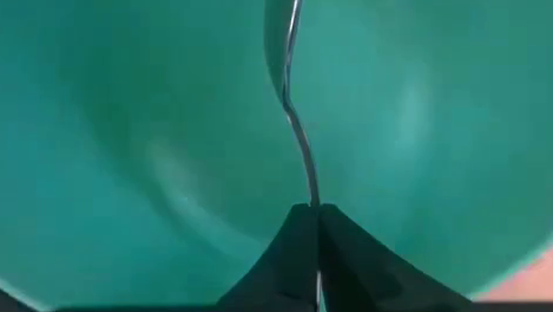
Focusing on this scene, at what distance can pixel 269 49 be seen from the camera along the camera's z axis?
0.142 metres

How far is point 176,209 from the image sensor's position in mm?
155

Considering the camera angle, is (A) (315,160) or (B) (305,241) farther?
(A) (315,160)

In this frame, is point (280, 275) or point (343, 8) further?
point (343, 8)

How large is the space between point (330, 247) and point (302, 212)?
1.6cm

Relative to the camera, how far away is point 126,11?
0.125m

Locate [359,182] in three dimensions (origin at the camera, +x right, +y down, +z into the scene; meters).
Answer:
(0.036, 0.012, 0.164)

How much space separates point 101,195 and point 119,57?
0.160 feet

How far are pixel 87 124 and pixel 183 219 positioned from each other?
0.051 metres

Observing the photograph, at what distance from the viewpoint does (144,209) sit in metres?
0.146

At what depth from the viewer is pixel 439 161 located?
15.4 centimetres

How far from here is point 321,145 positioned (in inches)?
6.25

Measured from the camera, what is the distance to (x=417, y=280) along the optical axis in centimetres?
6.4

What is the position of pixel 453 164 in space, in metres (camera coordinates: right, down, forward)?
(0.071, 0.004, 0.151)

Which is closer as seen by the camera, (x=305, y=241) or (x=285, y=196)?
(x=305, y=241)

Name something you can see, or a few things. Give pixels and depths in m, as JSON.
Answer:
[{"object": "bowl", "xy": [117, 105], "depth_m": 0.137}, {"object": "silver spoon", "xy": [288, 58], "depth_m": 0.145}]

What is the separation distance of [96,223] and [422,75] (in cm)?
13.3

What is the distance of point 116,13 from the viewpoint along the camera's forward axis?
12.4 centimetres
